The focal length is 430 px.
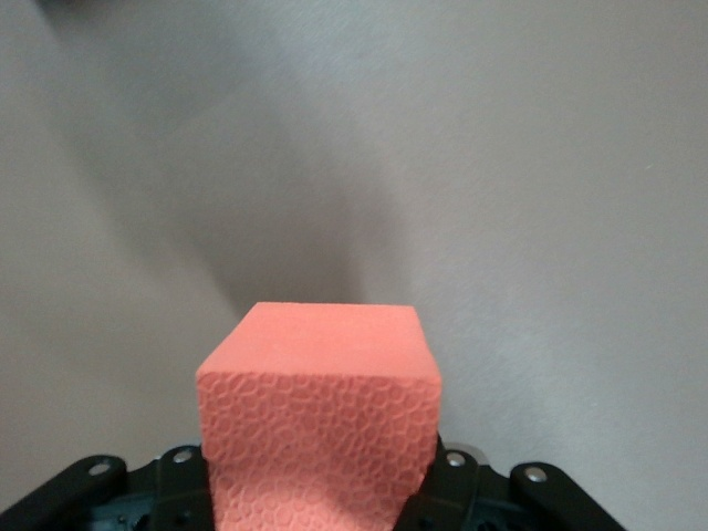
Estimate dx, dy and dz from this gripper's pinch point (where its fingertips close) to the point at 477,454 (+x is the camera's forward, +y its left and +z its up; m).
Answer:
(0.072, -0.077, -0.040)

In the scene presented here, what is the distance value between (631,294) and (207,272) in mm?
219

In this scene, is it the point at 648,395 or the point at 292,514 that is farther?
the point at 648,395

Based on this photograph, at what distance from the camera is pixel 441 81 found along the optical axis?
0.202 metres

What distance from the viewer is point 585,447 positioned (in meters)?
0.234

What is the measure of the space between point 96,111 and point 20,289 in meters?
0.106

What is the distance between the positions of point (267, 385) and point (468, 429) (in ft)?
0.543

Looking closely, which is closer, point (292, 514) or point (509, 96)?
point (292, 514)

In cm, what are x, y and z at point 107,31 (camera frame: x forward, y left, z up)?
(20.4, 12.0, 11.5)

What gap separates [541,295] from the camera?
0.219 m

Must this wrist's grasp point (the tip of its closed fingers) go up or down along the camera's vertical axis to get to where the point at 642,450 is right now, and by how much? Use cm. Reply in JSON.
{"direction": "down", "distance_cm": 3.7}

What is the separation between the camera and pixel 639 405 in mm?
228

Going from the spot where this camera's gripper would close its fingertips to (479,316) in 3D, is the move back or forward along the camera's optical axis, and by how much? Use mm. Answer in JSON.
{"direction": "forward", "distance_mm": 58}

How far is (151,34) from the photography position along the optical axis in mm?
204

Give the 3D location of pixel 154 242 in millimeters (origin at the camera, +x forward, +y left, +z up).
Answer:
(223, 106, 14)

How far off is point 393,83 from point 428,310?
113 mm

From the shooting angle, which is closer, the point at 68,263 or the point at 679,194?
the point at 679,194

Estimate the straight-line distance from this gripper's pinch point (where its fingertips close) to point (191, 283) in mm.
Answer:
113

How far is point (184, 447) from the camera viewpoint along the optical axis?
0.117 m

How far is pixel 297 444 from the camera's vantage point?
0.356 ft

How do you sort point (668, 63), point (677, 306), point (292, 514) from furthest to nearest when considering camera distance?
point (677, 306), point (668, 63), point (292, 514)

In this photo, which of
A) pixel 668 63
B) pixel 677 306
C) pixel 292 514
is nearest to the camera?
pixel 292 514

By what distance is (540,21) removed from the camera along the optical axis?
0.196 meters

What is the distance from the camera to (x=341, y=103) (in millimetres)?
206

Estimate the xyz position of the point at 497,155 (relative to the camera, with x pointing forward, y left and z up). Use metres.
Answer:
(0.207, -0.068, 0.056)

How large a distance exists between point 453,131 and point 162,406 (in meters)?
0.215

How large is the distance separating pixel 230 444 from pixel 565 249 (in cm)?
18.1
